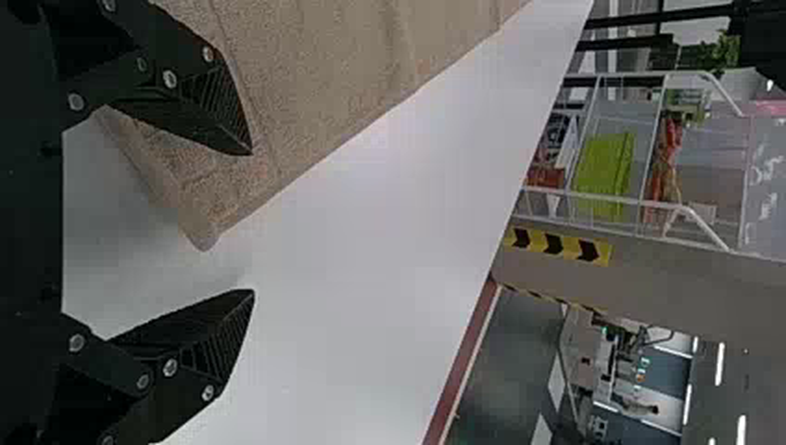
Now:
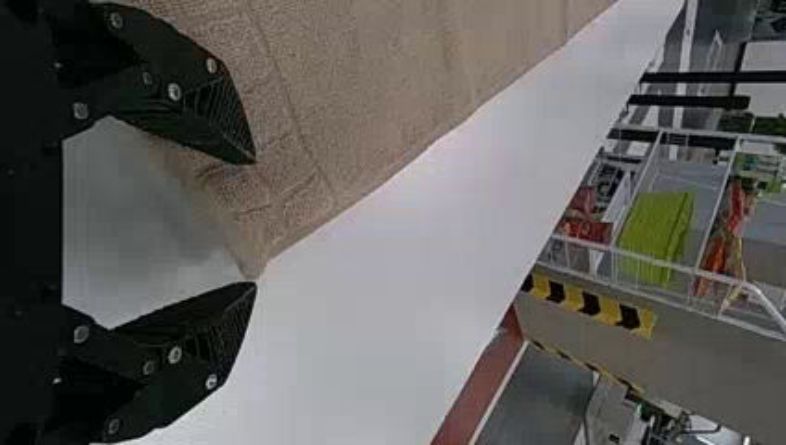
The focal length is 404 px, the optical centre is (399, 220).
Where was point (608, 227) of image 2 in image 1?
[562, 172]
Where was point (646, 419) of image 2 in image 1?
[611, 339]
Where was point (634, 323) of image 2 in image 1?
[593, 255]
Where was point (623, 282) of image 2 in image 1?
[580, 220]
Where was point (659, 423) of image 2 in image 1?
[622, 340]
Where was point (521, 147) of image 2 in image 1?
[490, 125]
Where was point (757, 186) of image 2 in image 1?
[684, 117]
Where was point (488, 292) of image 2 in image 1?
[477, 249]
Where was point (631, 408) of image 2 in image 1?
[598, 332]
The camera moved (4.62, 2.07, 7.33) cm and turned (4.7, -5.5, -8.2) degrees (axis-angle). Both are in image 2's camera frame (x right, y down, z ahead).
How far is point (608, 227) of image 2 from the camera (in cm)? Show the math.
In image 1: (562, 172)
Lens distortion: small
Without the rotation = (562, 172) rotated by (-4.7, 5.5, 8.2) degrees = (611, 231)
Disparity in y = 231 - 227 = 4 px, too small to triangulate
Estimated depth ~ 169.4 cm
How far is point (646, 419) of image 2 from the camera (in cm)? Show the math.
In image 1: (611, 339)
Lens distortion: small
Without the rotation = (611, 339) rotated by (-4.7, 5.5, 8.2) degrees = (647, 419)
Disparity in x = 647 - 646 = 1 px, too small to triangulate
Estimated depth ~ 751.8 cm
